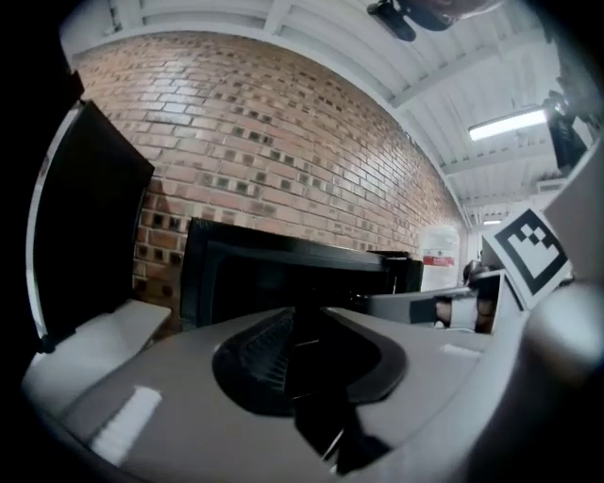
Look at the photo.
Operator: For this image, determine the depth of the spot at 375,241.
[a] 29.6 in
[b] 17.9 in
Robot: a
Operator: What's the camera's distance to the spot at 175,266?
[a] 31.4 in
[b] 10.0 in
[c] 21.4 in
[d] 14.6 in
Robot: d
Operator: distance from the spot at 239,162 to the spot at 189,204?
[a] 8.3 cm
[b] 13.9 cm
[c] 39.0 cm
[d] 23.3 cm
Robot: d
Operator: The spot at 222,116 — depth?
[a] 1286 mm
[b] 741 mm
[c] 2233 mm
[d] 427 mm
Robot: d
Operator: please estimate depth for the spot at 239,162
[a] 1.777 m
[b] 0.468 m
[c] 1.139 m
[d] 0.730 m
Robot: b
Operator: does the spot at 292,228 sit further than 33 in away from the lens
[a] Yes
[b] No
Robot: b
